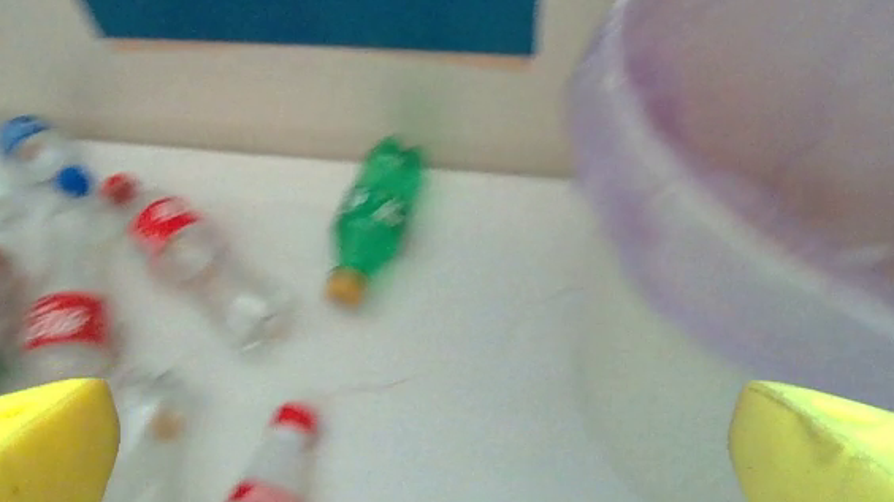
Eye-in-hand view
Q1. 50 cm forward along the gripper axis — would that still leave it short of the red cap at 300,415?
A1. no

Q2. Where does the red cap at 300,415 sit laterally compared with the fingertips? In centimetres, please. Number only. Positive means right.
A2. -9

